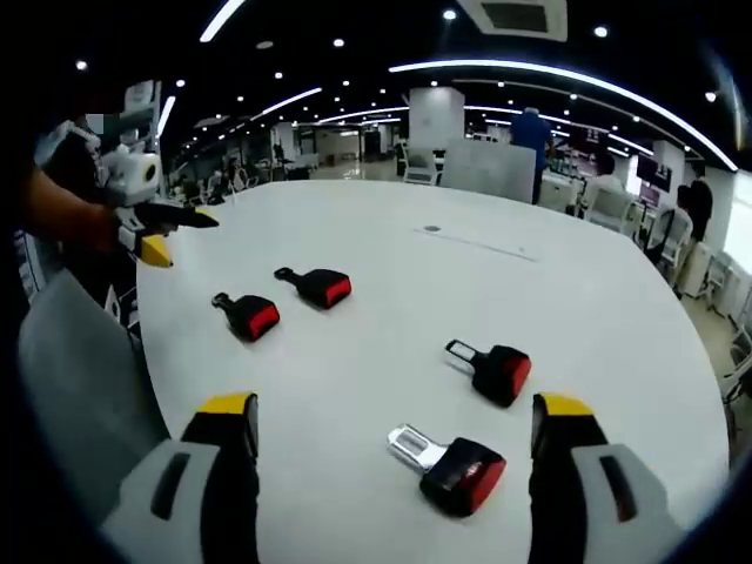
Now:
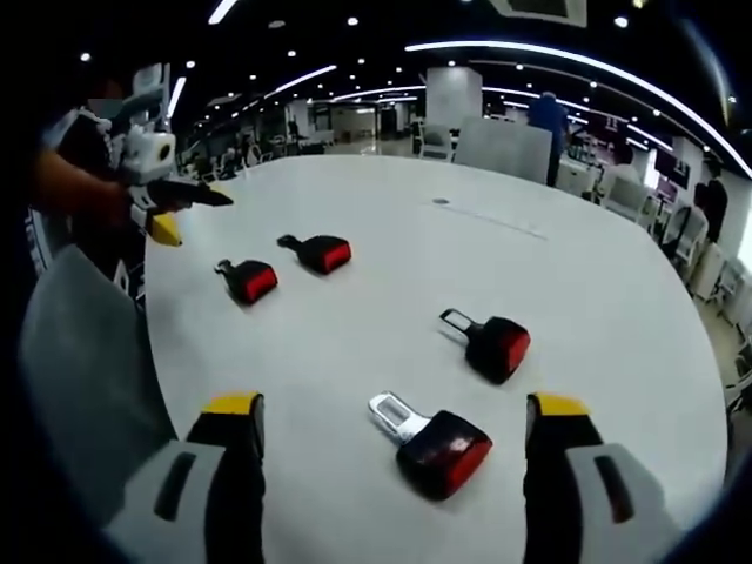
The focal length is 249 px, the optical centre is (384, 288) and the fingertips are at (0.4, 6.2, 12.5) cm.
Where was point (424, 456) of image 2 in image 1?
[447, 482]
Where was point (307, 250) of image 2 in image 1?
[306, 284]
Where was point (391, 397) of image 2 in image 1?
[409, 430]
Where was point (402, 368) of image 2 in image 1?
[412, 400]
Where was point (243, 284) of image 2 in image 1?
[245, 321]
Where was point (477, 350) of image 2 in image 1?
[483, 378]
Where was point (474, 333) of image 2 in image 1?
[478, 362]
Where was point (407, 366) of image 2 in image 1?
[418, 398]
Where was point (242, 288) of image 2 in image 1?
[244, 324]
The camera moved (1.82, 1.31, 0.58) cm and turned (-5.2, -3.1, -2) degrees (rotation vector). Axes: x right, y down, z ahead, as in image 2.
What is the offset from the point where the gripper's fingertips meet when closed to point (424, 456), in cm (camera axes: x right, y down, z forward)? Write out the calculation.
Match in image 1: (447, 482)
Lens distortion: too large to triangulate
Estimated depth ≈ 11.7 cm
Right of the camera ≈ 2.3 cm
Down from the camera ≈ 9.7 cm
Offset = (right, down, depth) - fingertips = (2.3, 9.7, 11.7) - (0.4, 6.2, 12.5) = (1.9, 3.5, -0.8) cm
Between the fingers? no
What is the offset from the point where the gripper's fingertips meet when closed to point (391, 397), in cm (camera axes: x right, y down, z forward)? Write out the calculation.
Match in image 1: (409, 430)
Lens distortion: significant, but it mostly cancels in the depth
Corrected for the turn = (409, 430) rotated by (5.2, 3.1, 2) degrees = (417, 403)
Disparity in x = 417 - 391 = 26 px
Pixels from centre = 417 - 384 = 33 px
Depth = (focal length · move right - pixels from centre · move ahead) / disparity = (249 · 1.82 - 33 · 0.58) / 26 = (453.18 - 19.14) / 26 = 434.04 / 26 = 16.7 cm
Right of the camera ≈ 0.6 cm
Down from the camera ≈ 7.9 cm
Offset = (right, down, depth) - fingertips = (0.6, 7.9, 16.7) - (0.4, 6.2, 12.5) = (0.2, 1.7, 4.2) cm
Between the fingers? no
